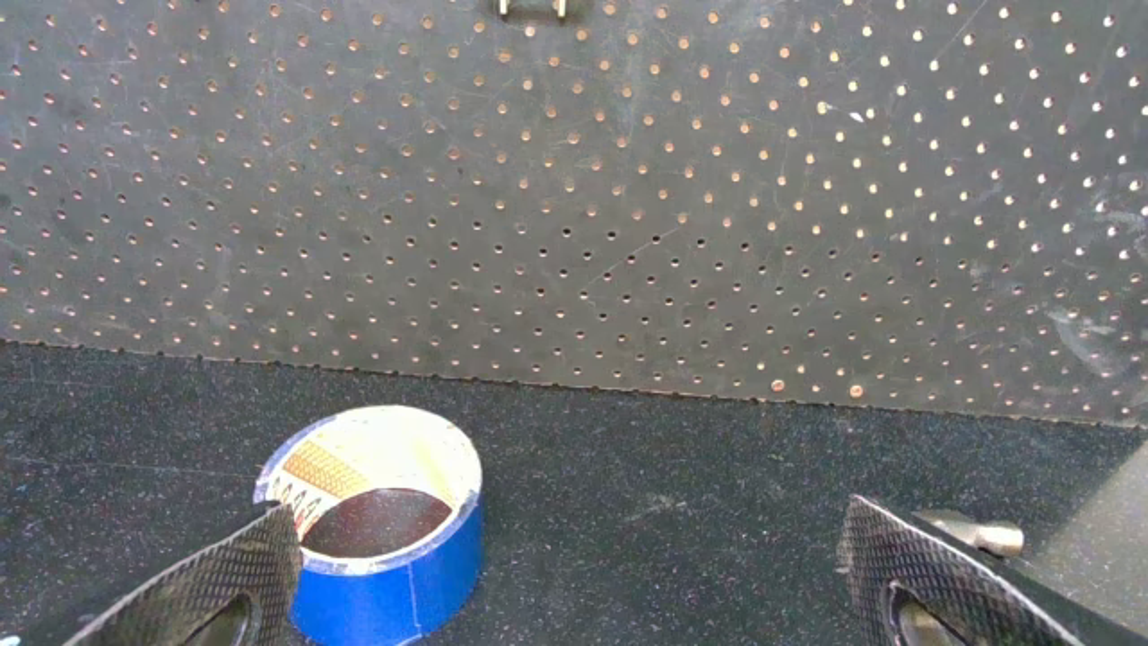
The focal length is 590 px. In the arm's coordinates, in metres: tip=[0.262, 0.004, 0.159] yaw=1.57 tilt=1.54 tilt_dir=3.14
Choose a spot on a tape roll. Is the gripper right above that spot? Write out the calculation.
Tape roll: pixel (373, 521)
Where the gripper would land: below the image
Gap right in the image ~ -0.085 m
Gap up in the image ~ 0.122 m
Image right, in the arm's axes = (cos(yaw), sin(yaw)) = (cos(1.57), sin(1.57)) = (0.001, 1.000)
Image up, in the arm's axes = (-sin(yaw), cos(yaw)) = (-1.000, 0.001)
Move = gap right * image right + gap up * image up = -0.085 * (0.001, 1.000) + 0.122 * (-1.000, 0.001) = (-0.122, -0.085) m
Goal = tip + move = (0.262, 0.004) + (-0.122, -0.085) = (0.140, -0.081) m
Distance to move = sqrt((-0.122)**2 + (-0.085)**2) = 0.149 m
Lined up (within 0.02 m)? 0.149 >= 0.02, so no
